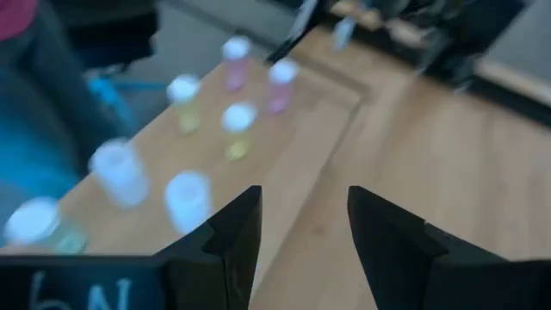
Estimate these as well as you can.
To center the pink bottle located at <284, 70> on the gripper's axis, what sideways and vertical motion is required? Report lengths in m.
0.001 m to the right, 0.032 m up.
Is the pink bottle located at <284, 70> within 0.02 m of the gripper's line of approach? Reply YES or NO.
NO.
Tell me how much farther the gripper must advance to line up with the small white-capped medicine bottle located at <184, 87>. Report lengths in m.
0.188 m.
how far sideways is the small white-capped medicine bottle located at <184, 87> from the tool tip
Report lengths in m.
0.100 m to the left.
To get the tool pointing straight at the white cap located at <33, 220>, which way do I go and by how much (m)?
0.174 m to the left, 0.053 m down.
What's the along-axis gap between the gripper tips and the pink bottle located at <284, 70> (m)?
0.236 m.
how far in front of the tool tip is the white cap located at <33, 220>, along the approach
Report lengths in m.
0.062 m.
